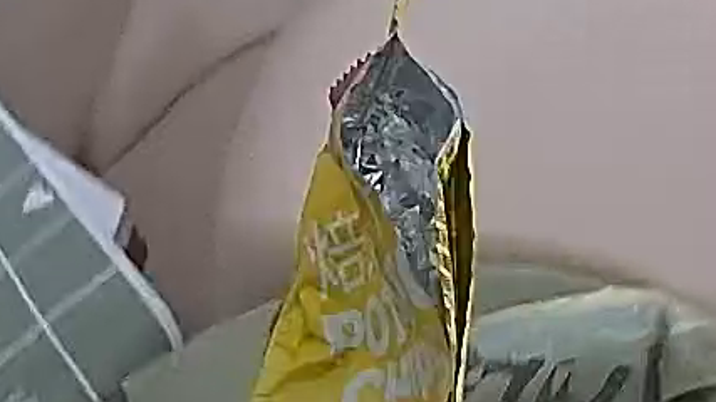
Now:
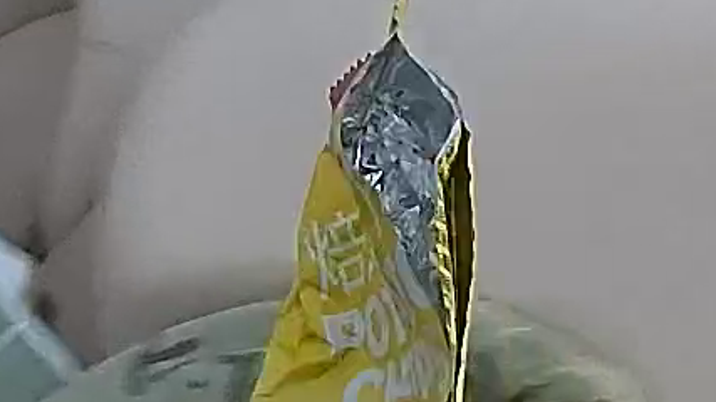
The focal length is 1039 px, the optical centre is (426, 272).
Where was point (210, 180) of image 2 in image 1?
hidden
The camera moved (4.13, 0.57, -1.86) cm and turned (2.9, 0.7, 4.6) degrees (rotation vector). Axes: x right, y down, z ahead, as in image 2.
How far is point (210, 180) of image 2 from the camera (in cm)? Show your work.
Same point in image 1: hidden, so can't triangulate
Estimated depth: about 29.8 cm
